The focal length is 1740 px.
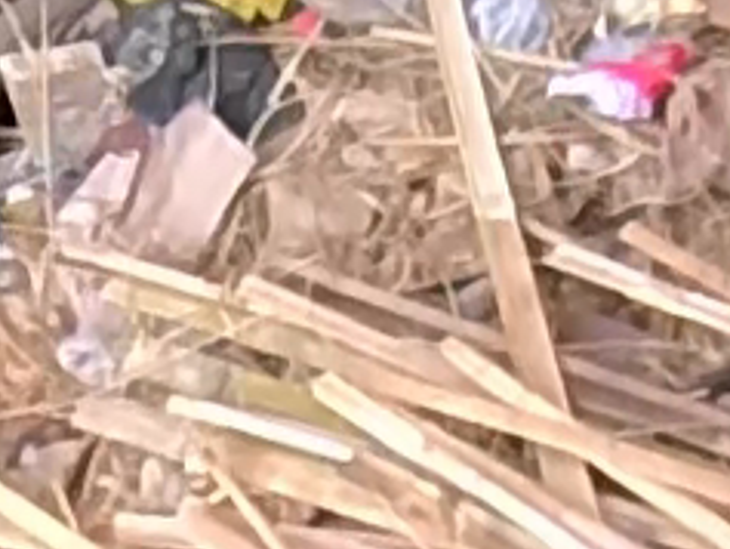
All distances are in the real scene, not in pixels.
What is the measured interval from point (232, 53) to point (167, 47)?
51mm

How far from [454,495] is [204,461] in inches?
5.15

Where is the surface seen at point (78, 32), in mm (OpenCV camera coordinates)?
(-209, -177, 1265)

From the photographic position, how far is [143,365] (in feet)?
3.378

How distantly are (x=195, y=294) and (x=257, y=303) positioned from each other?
0.043 m

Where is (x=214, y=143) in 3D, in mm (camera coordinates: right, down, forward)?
(-100, -86, 1146)

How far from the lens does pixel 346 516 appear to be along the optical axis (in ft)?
3.035

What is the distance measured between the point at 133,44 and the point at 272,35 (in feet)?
0.335

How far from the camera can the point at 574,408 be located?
95.6 cm

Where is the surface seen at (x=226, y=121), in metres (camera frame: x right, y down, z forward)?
(-0.094, -0.103, 1.174)

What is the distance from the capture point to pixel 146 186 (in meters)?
1.133

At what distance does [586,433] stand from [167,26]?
0.502 metres

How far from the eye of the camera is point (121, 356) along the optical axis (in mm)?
1040

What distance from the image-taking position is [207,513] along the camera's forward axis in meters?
0.922

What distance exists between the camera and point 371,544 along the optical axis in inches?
36.13

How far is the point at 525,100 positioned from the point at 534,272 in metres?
0.154

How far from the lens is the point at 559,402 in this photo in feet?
3.114

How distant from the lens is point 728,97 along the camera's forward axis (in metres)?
1.108
